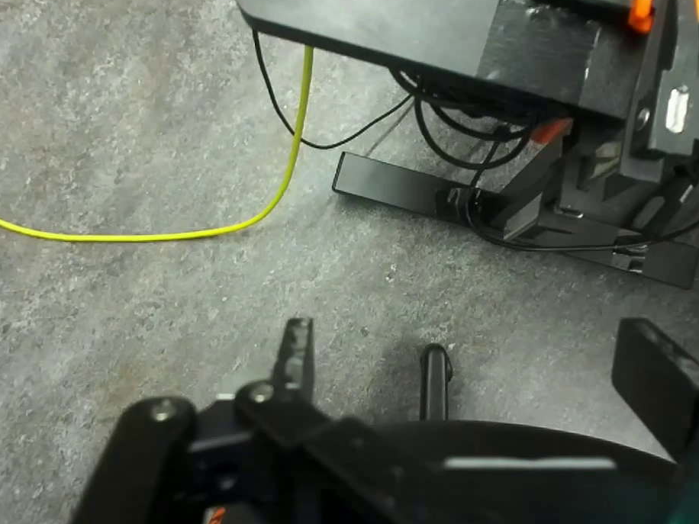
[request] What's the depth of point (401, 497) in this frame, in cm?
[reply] 7.9 cm.
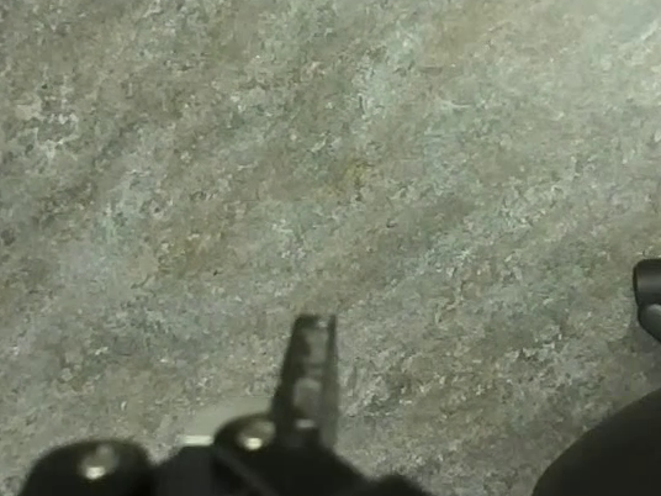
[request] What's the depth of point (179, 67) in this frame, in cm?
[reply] 118.1 cm.
